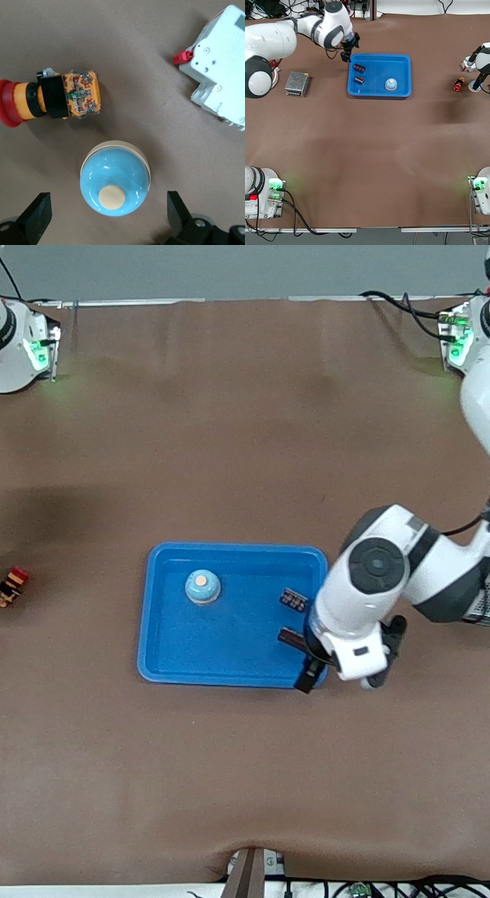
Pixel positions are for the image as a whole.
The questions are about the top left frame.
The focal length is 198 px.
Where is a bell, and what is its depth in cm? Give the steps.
Location: (115, 178)
Opposite edges: (115, 140), (115, 216)
Apparent size = 216 - 140 = 76 px
Physical size ~ 6.2 cm
Depth = focal length * physical size / apparent size = 198 * 6.2 / 76 = 16.2 cm
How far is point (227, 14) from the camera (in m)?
0.124
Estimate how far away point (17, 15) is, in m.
0.162
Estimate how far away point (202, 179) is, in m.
0.185
